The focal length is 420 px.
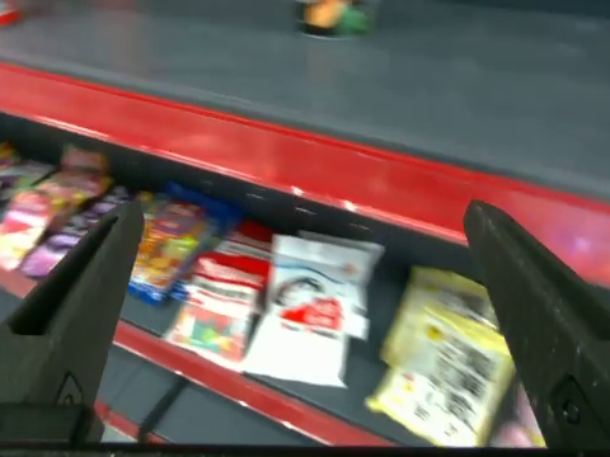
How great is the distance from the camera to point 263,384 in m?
0.583

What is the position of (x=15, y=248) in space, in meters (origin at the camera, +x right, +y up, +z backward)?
(-0.525, -0.036, -0.719)

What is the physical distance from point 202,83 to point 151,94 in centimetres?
3.8

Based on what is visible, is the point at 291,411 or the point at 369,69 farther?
the point at 291,411

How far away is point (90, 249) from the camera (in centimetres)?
9.7

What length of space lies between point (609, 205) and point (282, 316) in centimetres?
45.2

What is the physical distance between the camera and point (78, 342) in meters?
0.080

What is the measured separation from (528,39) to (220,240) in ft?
1.740

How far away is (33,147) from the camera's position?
0.949m

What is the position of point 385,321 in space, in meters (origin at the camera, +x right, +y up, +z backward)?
(0.124, -0.144, -0.657)

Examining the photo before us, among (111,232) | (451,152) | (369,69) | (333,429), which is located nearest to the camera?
(111,232)

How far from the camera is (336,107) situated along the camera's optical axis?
28.3cm

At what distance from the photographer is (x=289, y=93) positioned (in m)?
0.297

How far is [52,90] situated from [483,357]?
0.609 meters

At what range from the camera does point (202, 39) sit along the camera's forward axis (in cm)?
38.4

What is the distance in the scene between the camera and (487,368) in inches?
23.36

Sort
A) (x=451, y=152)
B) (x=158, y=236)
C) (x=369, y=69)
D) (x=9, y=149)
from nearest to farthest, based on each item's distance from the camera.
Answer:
(x=451, y=152) < (x=369, y=69) < (x=158, y=236) < (x=9, y=149)

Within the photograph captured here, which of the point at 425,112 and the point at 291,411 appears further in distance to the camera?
the point at 291,411

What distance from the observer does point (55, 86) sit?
12.78 inches

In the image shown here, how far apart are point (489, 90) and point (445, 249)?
0.413 m

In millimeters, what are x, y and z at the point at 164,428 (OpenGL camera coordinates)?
(-316, -452, -919)

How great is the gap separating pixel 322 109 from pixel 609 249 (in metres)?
0.180

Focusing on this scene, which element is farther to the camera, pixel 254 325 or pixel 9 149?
pixel 9 149
